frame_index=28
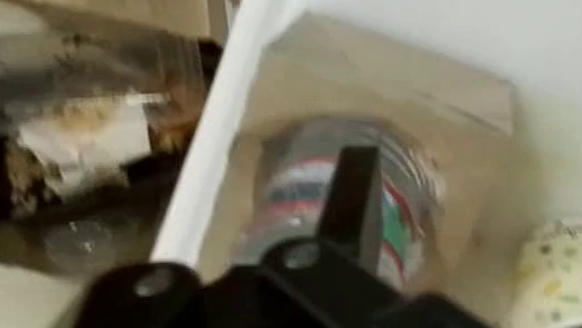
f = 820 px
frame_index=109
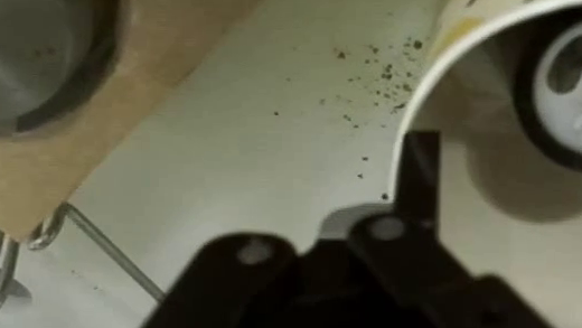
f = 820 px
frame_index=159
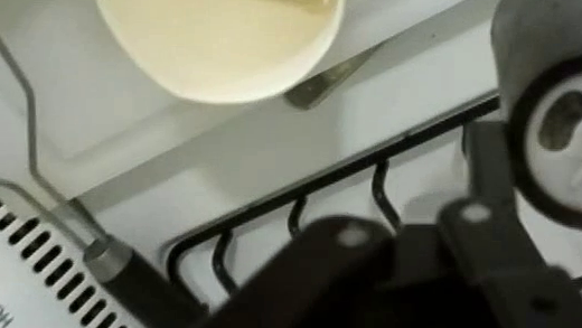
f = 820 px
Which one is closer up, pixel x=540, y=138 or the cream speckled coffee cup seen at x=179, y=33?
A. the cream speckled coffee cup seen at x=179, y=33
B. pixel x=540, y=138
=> B
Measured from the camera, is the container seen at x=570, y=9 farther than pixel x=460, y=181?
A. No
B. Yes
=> A
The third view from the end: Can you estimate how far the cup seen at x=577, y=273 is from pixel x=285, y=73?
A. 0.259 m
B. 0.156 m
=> B
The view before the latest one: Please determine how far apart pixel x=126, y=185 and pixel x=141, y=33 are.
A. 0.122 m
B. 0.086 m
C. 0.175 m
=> A
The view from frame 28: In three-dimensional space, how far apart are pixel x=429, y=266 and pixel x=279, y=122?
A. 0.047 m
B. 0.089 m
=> B
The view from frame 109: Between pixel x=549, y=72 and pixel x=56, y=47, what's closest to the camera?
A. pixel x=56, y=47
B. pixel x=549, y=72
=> B
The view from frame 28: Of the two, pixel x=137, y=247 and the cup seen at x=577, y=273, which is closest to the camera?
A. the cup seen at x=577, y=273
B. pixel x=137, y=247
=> A
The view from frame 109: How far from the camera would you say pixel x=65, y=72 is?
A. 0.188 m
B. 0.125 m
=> A
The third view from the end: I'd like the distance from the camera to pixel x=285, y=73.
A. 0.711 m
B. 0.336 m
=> B
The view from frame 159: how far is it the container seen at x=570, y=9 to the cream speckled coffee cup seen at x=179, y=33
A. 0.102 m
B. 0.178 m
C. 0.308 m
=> B
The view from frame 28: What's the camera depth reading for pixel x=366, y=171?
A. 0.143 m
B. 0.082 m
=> A
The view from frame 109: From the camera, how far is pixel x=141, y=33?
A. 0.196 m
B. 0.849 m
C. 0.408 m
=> A
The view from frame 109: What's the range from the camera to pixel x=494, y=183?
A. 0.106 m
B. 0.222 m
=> B
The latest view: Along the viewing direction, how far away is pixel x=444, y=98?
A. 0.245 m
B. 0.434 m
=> B
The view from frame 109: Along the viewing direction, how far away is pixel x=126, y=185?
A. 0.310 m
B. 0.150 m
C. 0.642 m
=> A
